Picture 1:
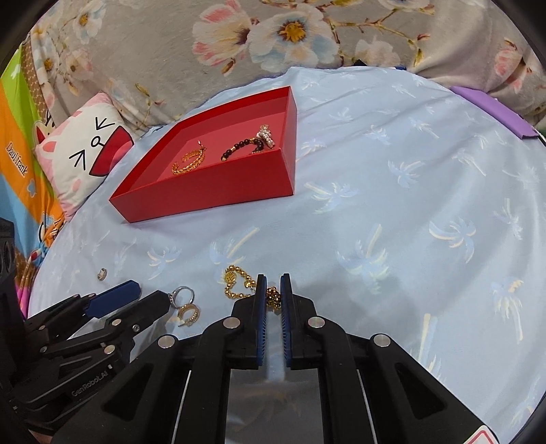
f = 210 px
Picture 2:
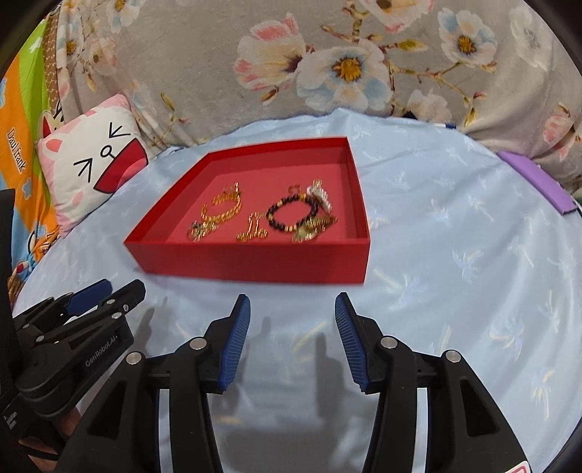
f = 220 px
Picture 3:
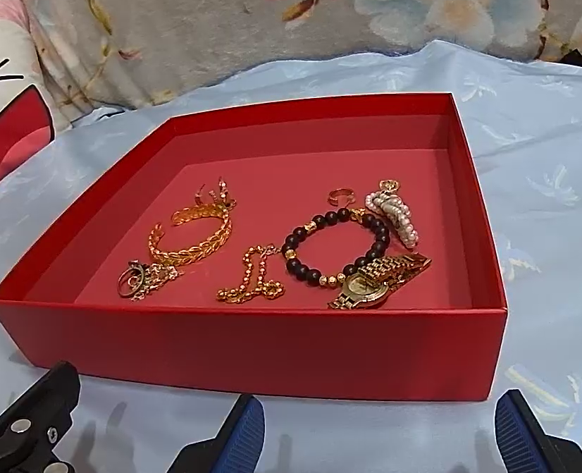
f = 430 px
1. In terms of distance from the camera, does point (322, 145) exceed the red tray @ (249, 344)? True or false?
true
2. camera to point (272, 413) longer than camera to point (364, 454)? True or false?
true
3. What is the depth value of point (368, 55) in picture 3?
roughly 516mm
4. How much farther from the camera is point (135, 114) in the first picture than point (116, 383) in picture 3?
354mm
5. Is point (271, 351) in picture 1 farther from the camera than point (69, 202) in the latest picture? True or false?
false
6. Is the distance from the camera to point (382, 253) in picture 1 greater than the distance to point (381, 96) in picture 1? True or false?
false
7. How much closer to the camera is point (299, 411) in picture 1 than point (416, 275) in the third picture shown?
133mm
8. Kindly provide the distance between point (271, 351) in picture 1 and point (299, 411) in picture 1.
roughly 41mm
